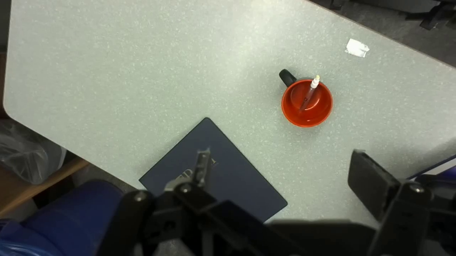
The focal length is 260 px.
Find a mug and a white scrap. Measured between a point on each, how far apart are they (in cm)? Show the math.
Mug: pixel (309, 117), depth ≈ 52.1 cm
White scrap: pixel (357, 48), depth ≈ 49.8 cm
Difference in the image plane ≈ 15.6 cm
Depth difference = 52.1 − 49.8 = 2.3 cm
Total distance = √(difference in the image plane² + depth difference²) = √(15.6² + 2.3²) = 15.8 cm
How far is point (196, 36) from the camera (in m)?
0.577
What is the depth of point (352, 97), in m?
0.529
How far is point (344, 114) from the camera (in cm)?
54.3
